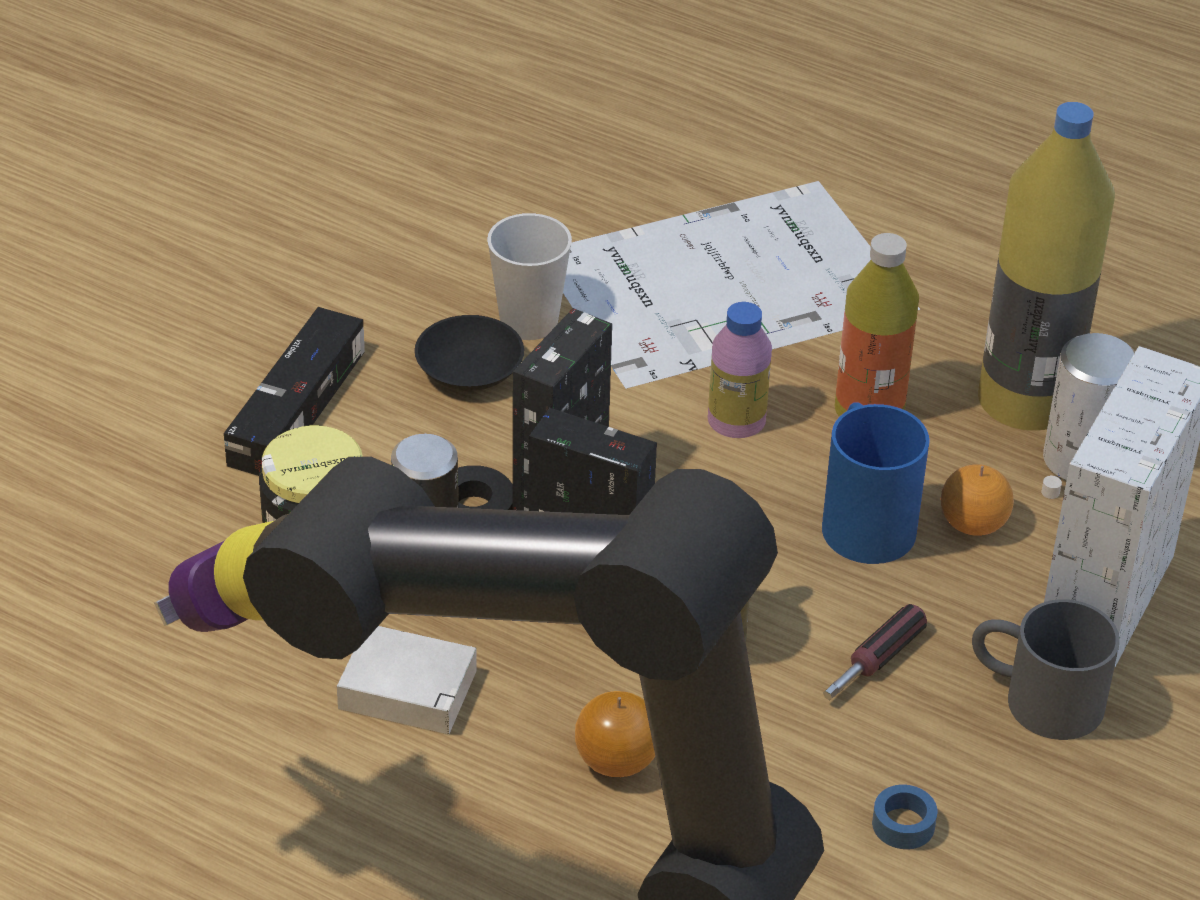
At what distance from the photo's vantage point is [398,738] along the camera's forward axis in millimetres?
2185

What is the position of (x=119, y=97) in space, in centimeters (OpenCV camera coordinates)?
(-48.1, -35.3, 280.2)

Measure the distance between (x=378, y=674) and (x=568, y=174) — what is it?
2.313 feet

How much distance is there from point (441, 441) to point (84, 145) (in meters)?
0.692

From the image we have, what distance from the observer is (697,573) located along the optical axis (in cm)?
170.3

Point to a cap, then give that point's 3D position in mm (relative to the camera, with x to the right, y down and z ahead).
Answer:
[1051, 487], at (386, 32, 2394)

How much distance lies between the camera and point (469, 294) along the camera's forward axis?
258.7cm

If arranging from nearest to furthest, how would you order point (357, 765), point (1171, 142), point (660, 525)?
1. point (660, 525)
2. point (357, 765)
3. point (1171, 142)

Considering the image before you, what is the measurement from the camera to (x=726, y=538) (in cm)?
172.7

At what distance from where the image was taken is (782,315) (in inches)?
101.36

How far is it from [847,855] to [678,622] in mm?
474

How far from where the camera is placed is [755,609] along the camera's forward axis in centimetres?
229.7

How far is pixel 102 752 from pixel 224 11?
1.020 metres

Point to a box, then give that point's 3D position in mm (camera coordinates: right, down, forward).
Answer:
[408, 679], at (-150, 180, 2193)

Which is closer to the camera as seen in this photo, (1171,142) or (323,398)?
(323,398)

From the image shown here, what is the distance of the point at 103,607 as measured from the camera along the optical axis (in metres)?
2.282

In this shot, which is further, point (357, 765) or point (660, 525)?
point (357, 765)

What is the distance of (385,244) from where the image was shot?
103.88 inches

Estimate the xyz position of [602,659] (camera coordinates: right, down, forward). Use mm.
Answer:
(2, 168, 2252)
